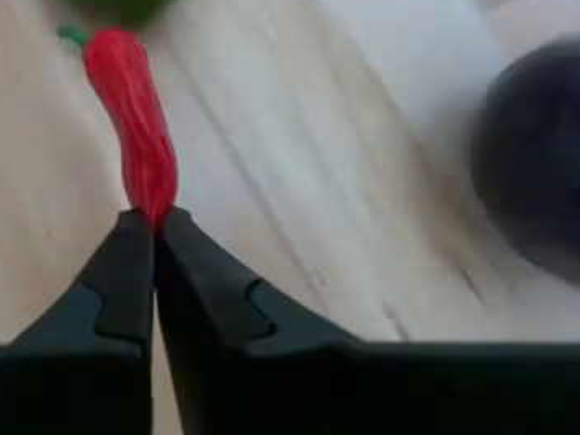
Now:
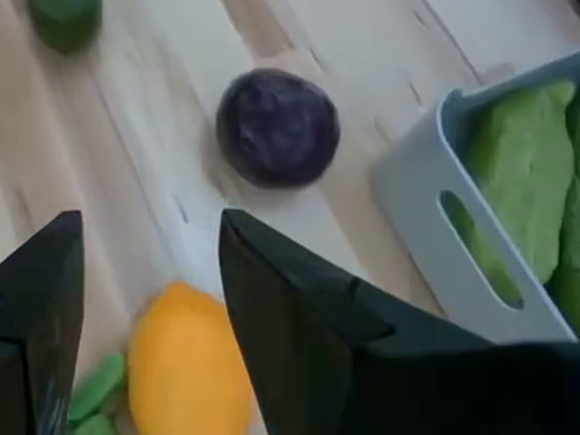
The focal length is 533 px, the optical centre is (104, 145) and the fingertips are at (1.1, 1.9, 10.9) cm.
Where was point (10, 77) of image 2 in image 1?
[8, 82]
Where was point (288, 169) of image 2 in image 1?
out of view
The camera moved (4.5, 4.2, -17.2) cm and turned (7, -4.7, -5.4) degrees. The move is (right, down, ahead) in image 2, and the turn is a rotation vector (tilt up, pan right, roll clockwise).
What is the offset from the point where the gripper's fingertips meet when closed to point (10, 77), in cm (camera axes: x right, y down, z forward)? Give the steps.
Match in image 1: (8, 82)
Lens distortion: small
With the camera's turn undone = (8, 82) rotated by (-7, 4.7, 5.4) degrees = (56, 141)
Disparity in y = 141 - 77 = 64 px
Pixels from centre = 141 - 145 = -4 px
Depth = (focal length × move down - pixels from centre × move ahead) / disparity = (533 × 4.2 - (-4) × (-17.2)) / 64 = (2238.6 - 68.8) / 64 = 2169.8 / 64 = 33.9 cm
Right of the camera = (x - centre x) × depth / focal length = (10 - 104) × 33.9 / 533 = -6.0 cm
Down from the camera = (y - centre y) × depth / focal length = (77 - 145) × 33.9 / 533 = -4.3 cm
From the fingertips = (right, down, depth) - fingertips = (-6.0, -4.3, 33.9) - (1.1, 1.9, 10.9) = (-7.1, -6.2, 23.0) cm
Between the fingers? no
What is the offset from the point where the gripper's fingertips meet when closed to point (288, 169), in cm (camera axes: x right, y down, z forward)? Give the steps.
Match in image 1: out of view, so can't triangulate
Depth by eye ≈ 27.0 cm
Right of the camera = (x - centre x) × depth / focal length = (288 - 104) × 27.0 / 533 = 9.3 cm
Down from the camera = (y - centre y) × depth / focal length = (169 - 145) × 27.0 / 533 = 1.2 cm
From the fingertips = (right, down, depth) - fingertips = (9.3, 1.2, 27.0) - (1.1, 1.9, 10.9) = (8.2, -0.7, 16.1) cm
Between the fingers? no
